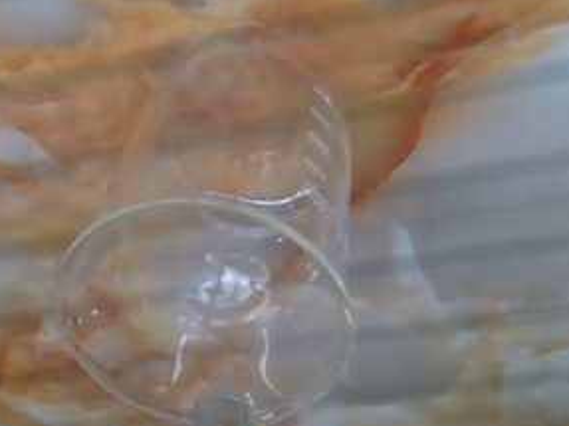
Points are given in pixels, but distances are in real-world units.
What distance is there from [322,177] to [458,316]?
9.9 centimetres

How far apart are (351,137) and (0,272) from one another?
0.185 m

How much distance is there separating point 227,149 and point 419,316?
12.3cm

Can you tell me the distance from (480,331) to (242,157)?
0.467 feet

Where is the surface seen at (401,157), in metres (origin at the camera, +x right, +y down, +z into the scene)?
(0.048, -0.023, 0.375)

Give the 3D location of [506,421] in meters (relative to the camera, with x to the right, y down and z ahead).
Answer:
(0.111, 0.105, 0.456)

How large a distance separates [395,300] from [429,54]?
12.3 centimetres

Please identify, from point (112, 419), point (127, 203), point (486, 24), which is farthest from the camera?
point (112, 419)

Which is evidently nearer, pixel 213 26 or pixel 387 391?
pixel 213 26

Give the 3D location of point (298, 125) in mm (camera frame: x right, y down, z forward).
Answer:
(6, -36, 369)

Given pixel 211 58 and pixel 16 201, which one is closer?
pixel 211 58

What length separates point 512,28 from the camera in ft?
1.117

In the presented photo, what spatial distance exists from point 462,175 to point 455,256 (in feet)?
0.139

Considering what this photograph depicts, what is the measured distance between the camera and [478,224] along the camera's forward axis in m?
0.391

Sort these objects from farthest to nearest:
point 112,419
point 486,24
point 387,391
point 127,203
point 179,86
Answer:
point 112,419, point 387,391, point 127,203, point 179,86, point 486,24

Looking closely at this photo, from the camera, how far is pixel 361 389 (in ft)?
1.482

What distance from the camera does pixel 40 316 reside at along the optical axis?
443mm

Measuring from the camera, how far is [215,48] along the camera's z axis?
352mm

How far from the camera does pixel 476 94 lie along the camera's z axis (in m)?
0.356

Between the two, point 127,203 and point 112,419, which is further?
point 112,419

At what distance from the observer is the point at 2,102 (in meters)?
0.375

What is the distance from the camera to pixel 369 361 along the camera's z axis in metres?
0.441

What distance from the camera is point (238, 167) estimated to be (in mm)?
382
